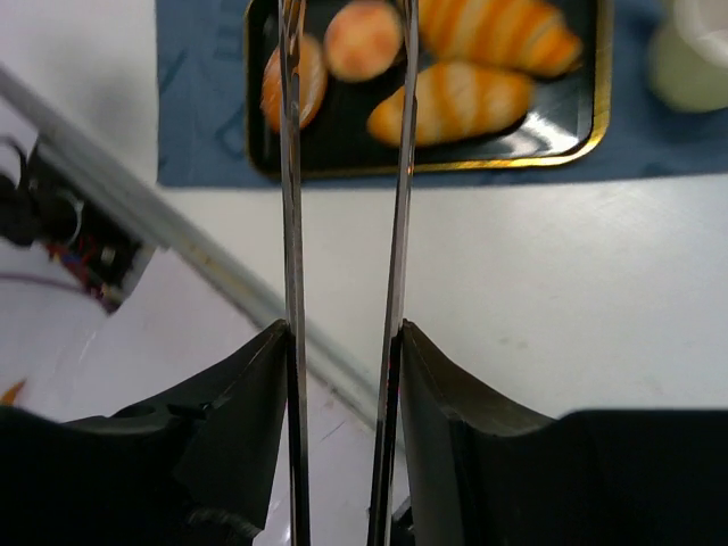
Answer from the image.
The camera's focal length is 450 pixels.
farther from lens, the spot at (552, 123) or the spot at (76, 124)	the spot at (76, 124)
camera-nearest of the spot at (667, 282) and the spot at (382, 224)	the spot at (667, 282)
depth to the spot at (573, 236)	362 mm
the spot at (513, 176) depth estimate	375 mm
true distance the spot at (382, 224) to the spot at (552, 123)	166 mm
